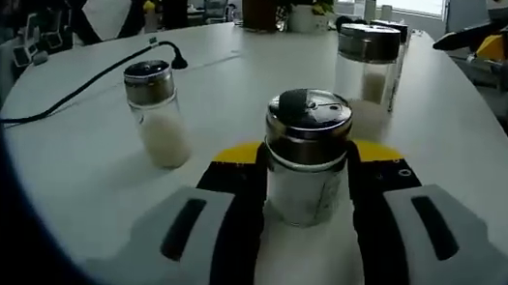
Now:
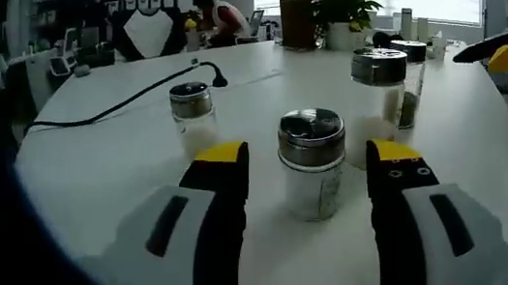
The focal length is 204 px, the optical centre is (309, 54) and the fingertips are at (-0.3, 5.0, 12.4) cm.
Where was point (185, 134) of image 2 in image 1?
[143, 125]
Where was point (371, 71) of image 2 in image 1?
[362, 46]
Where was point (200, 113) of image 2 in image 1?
[160, 98]
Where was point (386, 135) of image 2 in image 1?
[374, 120]
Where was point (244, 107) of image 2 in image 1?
[206, 91]
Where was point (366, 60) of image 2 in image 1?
[357, 33]
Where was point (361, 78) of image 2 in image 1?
[350, 54]
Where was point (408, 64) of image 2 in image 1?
[400, 42]
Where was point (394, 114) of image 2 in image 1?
[382, 95]
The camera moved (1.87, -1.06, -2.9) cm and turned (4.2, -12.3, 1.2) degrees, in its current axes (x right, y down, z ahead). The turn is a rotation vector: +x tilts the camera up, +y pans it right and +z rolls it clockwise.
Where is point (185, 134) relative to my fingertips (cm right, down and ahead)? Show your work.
In image 1: (143, 125)
Lens distortion: too large to triangulate
Depth by eye ≈ 15.9 cm
Right of the camera ≈ -12.0 cm
Down from the camera ≈ 7.8 cm
From the fingertips = (right, down, depth) − fingertips = (-12.0, 7.8, 15.9) − (-0.3, 5.0, 12.4) = (-11.7, 2.8, 3.5) cm
Would the fingertips close on that exact spot? no
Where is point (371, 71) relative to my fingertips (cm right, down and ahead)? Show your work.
In image 1: (362, 46)
Lens distortion: small
Without the rotation = (362, 46) rotated by (-4.2, 12.3, -1.2) degrees = (412, 59)
Parallax in x = 412 − 371 = 41 px
Pixels from centre = 412 − 309 = 103 px
Depth = (focal length × move right − pixels from centre × move ahead) ÷ parallax = (204 × 1.87 − 103 × (-2.9)) ÷ 41 = (381.48 − (-298.7)) ÷ 41 = 680.18 ÷ 41 = 16.6 cm
Right of the camera ≈ 5.2 cm
Down from the camera ≈ 1.5 cm
From the fingertips = (right, down, depth) − fingertips = (5.2, 1.5, 16.6) − (-0.3, 5.0, 12.4) = (5.5, -3.5, 4.2) cm
Would the fingertips close on that exact spot? no
